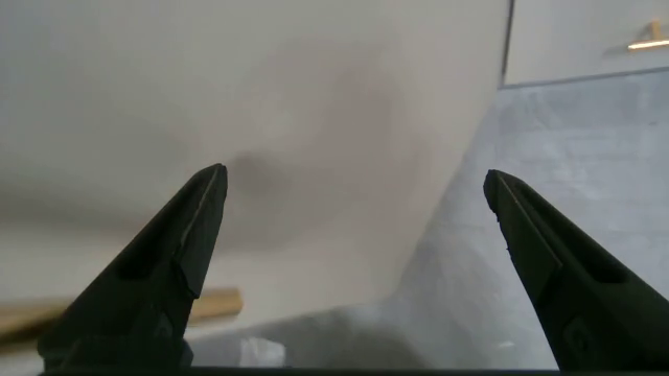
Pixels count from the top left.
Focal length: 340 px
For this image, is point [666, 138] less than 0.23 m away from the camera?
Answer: No
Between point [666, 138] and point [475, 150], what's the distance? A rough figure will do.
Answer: 0.27 m
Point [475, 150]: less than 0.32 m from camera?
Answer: No
